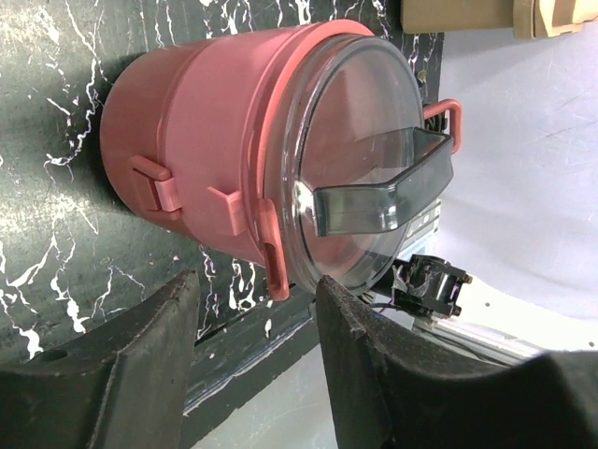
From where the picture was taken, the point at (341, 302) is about 4.3 inches away.
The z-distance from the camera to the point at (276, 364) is 20.8 inches.
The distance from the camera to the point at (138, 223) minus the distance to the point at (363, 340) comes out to 9.5 inches.
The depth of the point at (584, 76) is 25.8 inches.
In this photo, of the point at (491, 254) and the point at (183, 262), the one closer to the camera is the point at (183, 262).
